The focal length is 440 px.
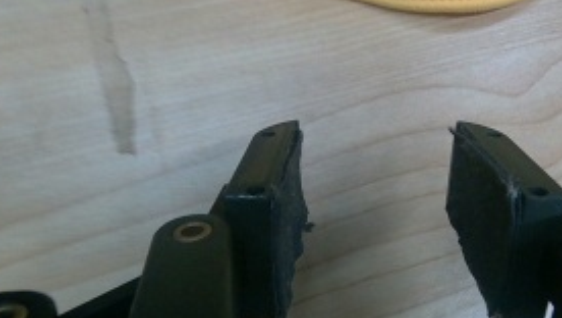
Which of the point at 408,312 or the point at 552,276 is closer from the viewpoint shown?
the point at 552,276

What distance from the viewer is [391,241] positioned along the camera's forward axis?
0.125m

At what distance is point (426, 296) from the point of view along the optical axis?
0.395ft

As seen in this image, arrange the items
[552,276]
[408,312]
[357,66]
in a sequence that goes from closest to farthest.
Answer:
[552,276]
[408,312]
[357,66]

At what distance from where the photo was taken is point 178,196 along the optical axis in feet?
0.434

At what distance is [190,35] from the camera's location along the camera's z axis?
0.146m

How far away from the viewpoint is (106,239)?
130 millimetres

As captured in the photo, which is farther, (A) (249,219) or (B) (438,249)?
(B) (438,249)

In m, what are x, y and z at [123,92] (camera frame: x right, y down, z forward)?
(-0.048, -0.021, 0.142)

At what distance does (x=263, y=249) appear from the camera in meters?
0.079

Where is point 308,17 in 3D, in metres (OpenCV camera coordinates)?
(0.009, -0.047, 0.146)

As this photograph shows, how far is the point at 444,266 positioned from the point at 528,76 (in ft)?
0.226

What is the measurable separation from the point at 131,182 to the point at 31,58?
0.175ft

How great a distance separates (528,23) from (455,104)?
0.138 ft

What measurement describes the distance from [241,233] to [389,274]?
0.199 feet

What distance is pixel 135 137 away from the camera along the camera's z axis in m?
0.138

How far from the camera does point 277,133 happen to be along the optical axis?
101 mm

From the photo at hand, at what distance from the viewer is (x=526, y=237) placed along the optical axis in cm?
7.1

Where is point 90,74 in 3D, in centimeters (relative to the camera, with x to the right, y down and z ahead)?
(-5.9, -2.6, 14.5)

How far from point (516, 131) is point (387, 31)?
0.053 meters

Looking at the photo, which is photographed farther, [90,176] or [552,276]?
[90,176]

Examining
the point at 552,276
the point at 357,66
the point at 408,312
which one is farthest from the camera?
the point at 357,66

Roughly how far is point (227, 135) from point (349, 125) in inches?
1.47
